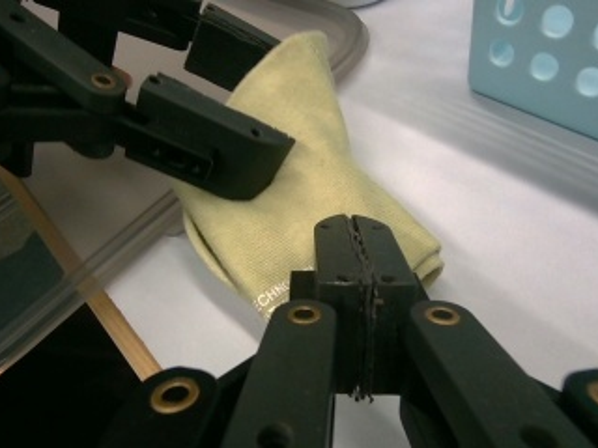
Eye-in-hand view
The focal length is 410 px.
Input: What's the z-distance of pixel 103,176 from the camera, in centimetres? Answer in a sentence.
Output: The distance from the camera to pixel 103,176 is 17.6 cm.
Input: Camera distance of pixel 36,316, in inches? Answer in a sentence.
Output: The distance between the lens and pixel 36,316 is 5.4 in.
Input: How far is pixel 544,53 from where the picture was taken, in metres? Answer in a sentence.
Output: The camera is separated from pixel 544,53 by 0.124 m.
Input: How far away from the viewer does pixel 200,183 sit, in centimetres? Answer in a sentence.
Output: Pixel 200,183 lies at roughly 9.9 cm from the camera.
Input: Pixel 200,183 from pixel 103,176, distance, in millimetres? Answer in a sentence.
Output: The estimated distance from pixel 103,176 to pixel 200,183 is 98 mm.
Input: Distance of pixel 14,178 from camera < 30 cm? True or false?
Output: true
